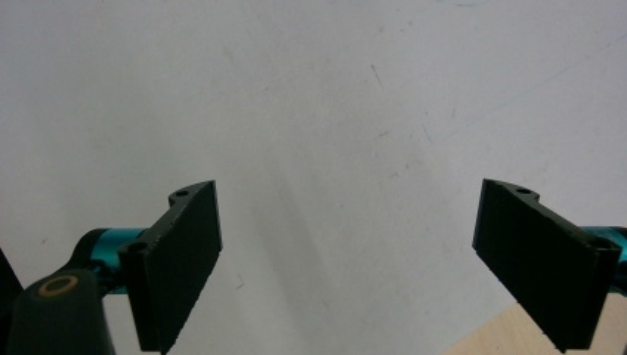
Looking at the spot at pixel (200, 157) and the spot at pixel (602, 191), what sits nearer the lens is the spot at pixel (200, 157).
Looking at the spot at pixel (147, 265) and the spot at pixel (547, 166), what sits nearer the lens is the spot at pixel (147, 265).
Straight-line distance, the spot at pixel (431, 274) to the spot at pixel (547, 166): 116 millimeters.
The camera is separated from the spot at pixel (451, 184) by 215 millimeters.
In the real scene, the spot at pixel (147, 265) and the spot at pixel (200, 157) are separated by 137 millimeters, point to point.
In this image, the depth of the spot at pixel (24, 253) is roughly 175 millimeters.
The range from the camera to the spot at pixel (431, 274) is 209 millimeters.
